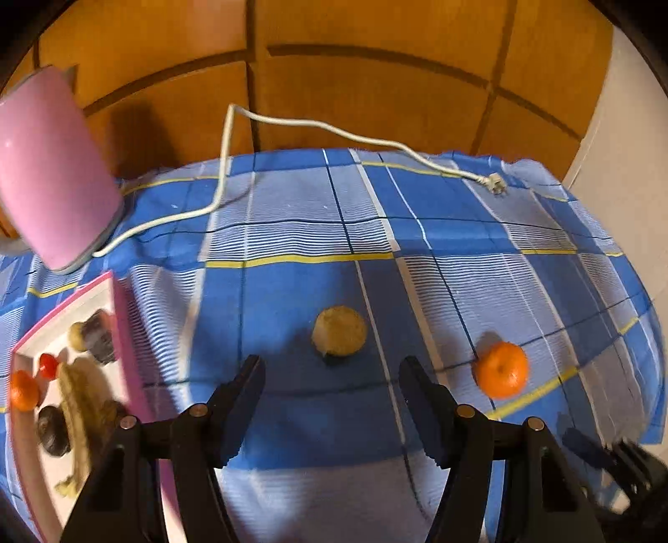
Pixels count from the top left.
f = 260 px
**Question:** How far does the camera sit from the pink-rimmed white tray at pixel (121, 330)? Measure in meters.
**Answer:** 0.133 meters

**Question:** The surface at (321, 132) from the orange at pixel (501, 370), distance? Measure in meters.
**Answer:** 0.368 meters

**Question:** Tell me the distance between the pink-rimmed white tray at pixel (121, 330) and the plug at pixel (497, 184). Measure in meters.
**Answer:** 0.477 meters

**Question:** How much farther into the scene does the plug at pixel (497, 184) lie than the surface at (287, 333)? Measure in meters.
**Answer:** 0.135 meters

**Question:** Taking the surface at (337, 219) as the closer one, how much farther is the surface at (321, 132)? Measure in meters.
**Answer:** 0.083 meters

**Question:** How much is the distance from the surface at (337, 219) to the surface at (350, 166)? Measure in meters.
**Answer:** 0.107 meters

